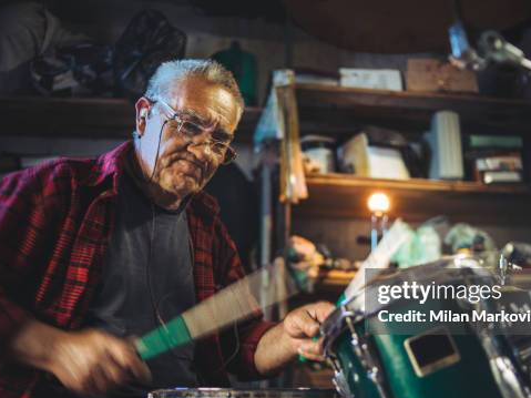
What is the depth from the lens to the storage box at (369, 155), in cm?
275.6
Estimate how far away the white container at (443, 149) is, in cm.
283.0
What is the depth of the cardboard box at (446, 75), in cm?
288.3
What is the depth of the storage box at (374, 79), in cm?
283.2
